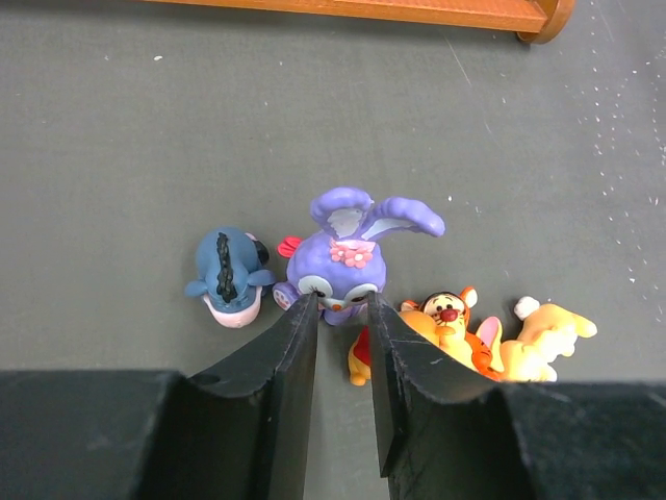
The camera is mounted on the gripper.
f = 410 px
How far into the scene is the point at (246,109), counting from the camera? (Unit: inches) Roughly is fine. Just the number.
8
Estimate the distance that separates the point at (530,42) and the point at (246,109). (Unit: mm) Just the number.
181
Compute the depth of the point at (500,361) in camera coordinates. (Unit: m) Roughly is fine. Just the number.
0.18
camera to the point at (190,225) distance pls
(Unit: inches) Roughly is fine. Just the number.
7
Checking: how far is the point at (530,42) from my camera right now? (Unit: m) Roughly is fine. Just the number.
0.25
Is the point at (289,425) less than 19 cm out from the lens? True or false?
true
